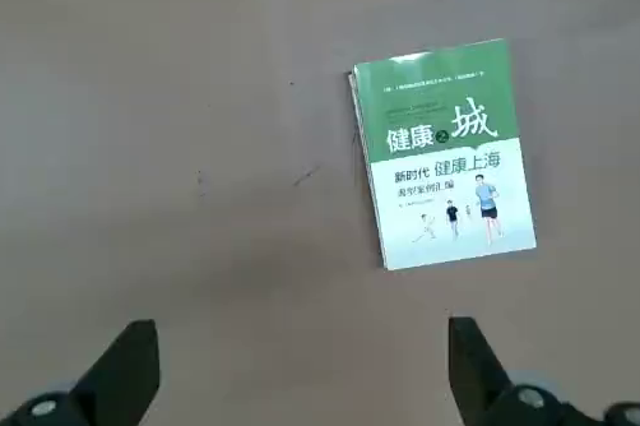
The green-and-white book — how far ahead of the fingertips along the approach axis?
40.8 centimeters
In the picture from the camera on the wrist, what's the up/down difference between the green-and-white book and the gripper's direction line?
0.2 centimeters up
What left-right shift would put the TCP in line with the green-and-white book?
13.5 centimeters to the right
